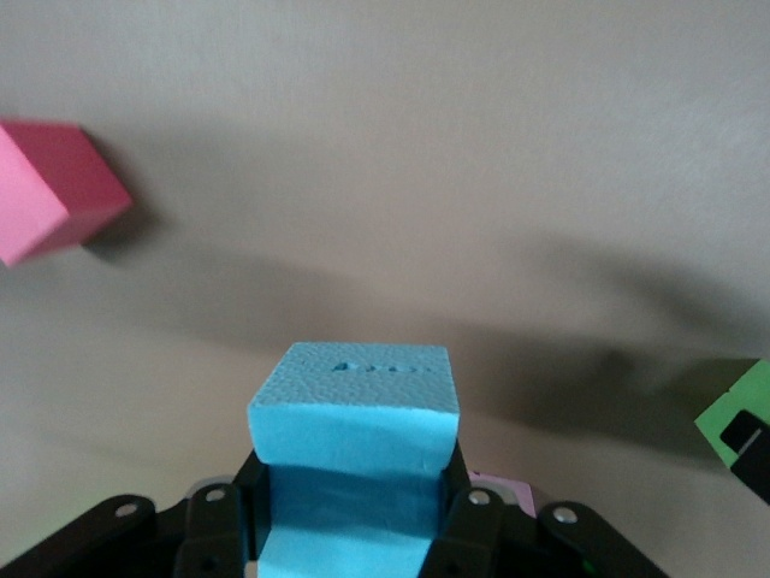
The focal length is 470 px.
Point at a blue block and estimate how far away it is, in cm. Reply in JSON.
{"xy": [354, 420], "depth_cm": 12.6}
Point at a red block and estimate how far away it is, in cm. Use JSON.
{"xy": [60, 193], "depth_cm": 26.7}
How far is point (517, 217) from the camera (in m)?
0.291
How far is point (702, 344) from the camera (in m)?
0.301
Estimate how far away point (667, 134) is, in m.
0.266
